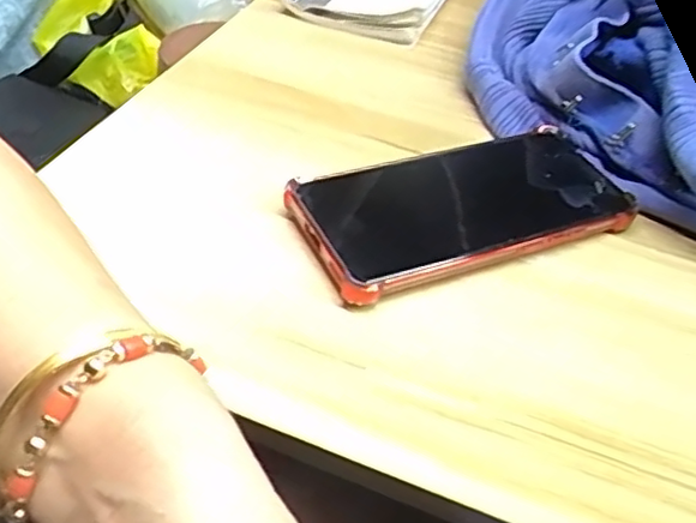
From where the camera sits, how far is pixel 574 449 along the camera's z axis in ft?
0.920

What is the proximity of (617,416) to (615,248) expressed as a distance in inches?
4.33

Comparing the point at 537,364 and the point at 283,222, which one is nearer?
the point at 537,364

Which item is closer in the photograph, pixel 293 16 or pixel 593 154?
pixel 593 154

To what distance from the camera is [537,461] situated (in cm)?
27.6

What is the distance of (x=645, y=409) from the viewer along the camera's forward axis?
293mm

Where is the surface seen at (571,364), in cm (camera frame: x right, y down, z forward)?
(9.3, 4.3, 30.7)

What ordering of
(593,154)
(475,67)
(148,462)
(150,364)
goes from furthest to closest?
(475,67)
(593,154)
(150,364)
(148,462)

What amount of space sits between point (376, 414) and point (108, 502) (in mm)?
127

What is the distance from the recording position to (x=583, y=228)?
35.9cm

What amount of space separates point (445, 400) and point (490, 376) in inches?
0.88

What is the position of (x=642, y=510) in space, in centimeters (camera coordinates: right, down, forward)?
(10.5, 8.9, 26.4)

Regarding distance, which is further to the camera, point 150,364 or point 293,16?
point 293,16

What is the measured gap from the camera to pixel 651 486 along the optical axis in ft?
0.894

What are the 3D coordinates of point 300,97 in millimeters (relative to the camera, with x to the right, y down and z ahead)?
(-29, -99, 444)

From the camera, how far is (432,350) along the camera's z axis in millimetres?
308

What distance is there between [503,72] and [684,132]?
131mm

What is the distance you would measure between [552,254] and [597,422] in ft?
0.324

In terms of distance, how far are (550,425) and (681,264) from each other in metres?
0.135

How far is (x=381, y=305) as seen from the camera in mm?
323

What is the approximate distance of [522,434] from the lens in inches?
11.20

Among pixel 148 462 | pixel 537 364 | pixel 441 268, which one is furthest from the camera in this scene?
pixel 441 268

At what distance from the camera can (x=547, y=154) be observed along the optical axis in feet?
1.382
